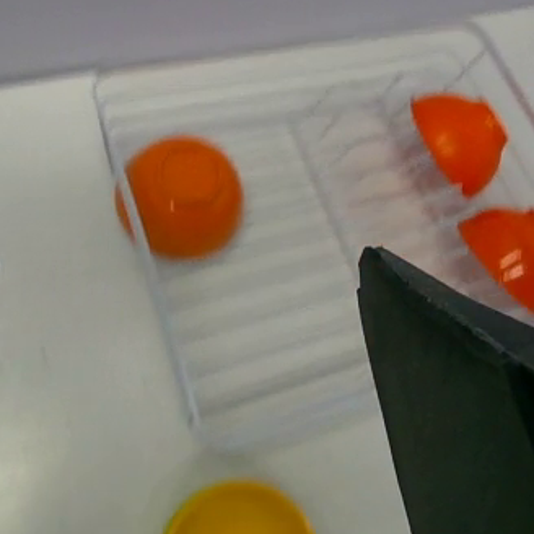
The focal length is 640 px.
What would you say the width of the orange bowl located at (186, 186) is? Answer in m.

Probably around 0.090 m.

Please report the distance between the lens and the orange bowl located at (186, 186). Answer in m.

About 0.532 m from the camera.

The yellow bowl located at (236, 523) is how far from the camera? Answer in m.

0.452 m from the camera.

